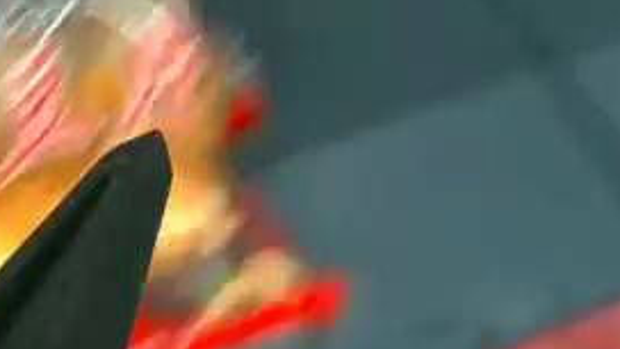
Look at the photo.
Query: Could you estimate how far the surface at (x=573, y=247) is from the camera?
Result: Roughly 13.3 in.
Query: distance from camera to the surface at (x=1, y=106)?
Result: Roughly 12.6 in.
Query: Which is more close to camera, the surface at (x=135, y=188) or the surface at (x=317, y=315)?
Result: The surface at (x=135, y=188).
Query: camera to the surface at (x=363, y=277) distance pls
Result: Roughly 13.8 in.
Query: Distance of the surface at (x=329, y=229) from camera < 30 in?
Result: Yep.
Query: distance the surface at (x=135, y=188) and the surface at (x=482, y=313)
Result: Roughly 9.7 in.
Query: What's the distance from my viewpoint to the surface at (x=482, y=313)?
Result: Roughly 12.9 in.
